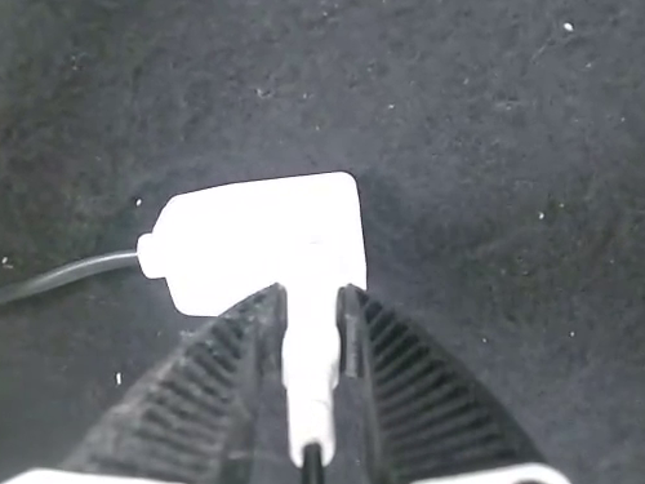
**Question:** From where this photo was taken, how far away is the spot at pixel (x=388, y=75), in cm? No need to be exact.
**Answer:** Somewhere near 12 cm.

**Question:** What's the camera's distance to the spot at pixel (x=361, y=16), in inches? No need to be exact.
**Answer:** Somewhere near 5 in.

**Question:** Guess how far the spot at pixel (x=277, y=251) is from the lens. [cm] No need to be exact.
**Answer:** 14 cm, roughly.

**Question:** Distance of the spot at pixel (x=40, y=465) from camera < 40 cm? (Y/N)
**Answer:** Y

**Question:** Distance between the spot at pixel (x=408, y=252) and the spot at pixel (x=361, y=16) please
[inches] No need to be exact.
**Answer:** 2 in or so.

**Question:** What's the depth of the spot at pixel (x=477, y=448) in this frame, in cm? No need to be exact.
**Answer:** Maybe 9 cm.

